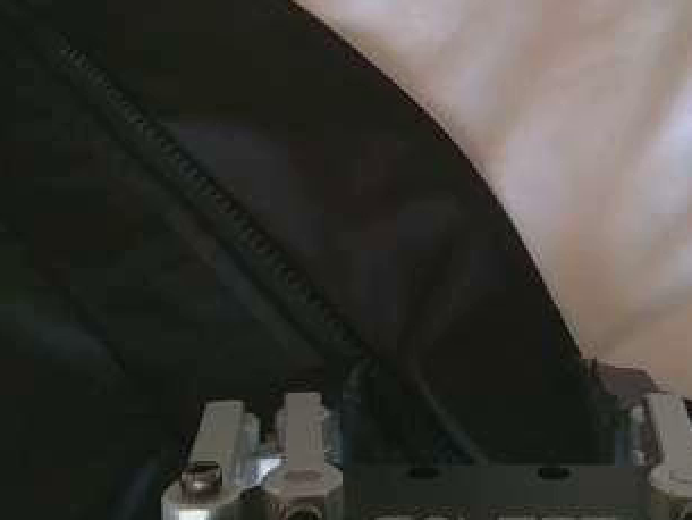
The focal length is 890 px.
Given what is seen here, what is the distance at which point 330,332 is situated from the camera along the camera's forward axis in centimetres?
24.1

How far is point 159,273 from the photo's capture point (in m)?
0.26

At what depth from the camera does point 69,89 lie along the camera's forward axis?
0.29 metres

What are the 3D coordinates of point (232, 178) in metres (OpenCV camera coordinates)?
(-0.033, -0.024, 0.262)

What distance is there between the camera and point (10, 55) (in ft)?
1.00

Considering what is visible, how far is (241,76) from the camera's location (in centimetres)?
28.2

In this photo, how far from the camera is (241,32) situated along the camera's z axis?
0.29m

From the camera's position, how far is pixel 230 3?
29.7 cm

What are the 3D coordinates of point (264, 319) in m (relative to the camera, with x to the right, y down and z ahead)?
(-0.022, 0.016, 0.248)

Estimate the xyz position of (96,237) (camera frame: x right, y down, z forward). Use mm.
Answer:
(-74, -7, 272)

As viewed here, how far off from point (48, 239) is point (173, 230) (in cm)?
4.3

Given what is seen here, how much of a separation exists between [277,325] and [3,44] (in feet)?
0.48

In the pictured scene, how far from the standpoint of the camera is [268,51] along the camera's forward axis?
28.4 cm

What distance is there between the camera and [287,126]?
27.0cm
